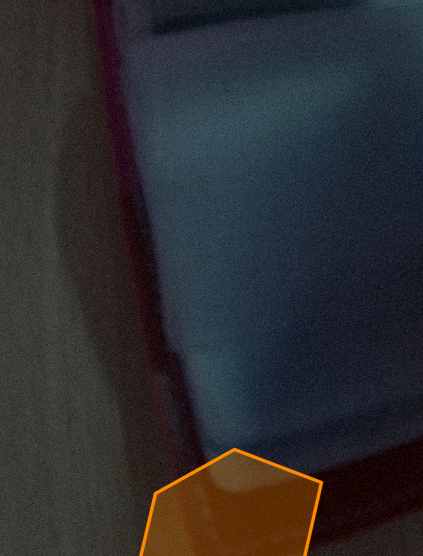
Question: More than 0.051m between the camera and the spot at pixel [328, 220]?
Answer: Yes.

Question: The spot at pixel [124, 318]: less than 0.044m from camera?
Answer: No.

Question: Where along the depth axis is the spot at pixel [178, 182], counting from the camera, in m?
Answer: 0.083m.

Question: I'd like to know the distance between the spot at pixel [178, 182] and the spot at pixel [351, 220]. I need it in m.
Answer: 0.027m.

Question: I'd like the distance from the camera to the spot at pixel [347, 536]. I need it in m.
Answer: 0.078m.

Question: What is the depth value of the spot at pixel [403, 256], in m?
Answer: 0.085m.

